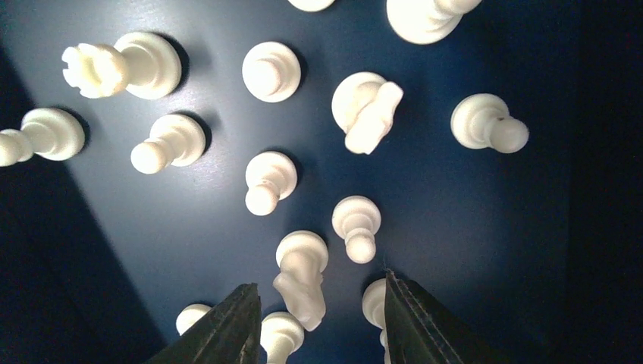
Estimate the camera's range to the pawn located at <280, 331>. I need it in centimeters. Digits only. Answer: 12.2
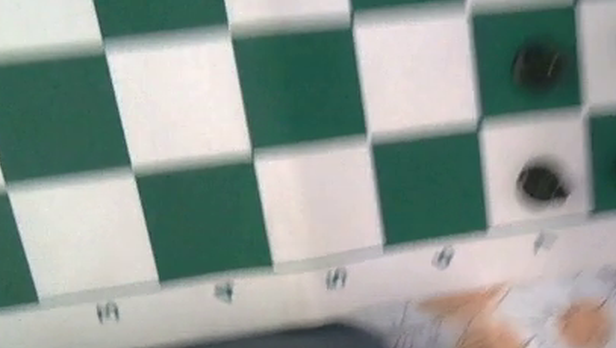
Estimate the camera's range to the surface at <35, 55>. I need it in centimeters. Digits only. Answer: 21.0
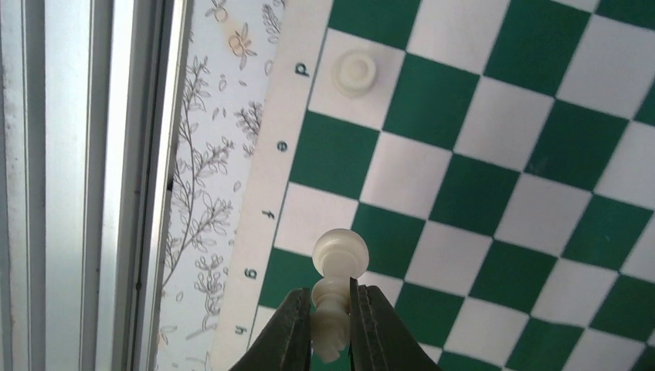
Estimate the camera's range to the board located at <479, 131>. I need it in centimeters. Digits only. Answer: 15.9
